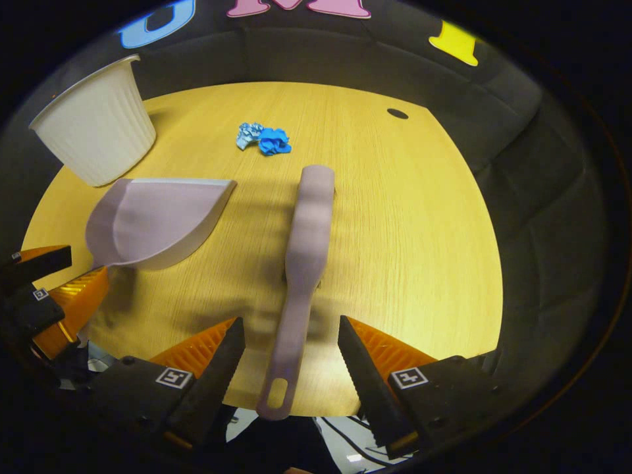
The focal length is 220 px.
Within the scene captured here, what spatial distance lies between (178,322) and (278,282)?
121 millimetres

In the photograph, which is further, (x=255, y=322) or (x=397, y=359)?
(x=255, y=322)

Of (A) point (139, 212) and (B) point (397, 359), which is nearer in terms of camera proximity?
(B) point (397, 359)

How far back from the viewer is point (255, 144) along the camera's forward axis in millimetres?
292

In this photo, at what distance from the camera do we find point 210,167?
26.3 cm

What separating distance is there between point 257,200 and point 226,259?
0.089 meters

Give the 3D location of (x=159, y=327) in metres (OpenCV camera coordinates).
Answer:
(-0.165, 0.112, 0.161)

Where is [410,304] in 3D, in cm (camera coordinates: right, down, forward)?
(10.9, 8.4, 21.0)

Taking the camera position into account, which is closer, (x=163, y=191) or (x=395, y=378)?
(x=395, y=378)

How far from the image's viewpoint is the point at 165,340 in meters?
0.156

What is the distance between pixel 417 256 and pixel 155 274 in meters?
0.313

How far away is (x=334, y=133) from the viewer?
31.9 centimetres

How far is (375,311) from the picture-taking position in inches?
8.00

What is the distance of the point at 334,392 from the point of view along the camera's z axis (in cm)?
15.8

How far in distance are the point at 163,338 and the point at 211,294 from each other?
0.084 meters

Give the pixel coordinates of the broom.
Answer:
(303, 263)

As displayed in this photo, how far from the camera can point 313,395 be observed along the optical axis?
0.154 meters

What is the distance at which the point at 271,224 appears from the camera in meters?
0.233
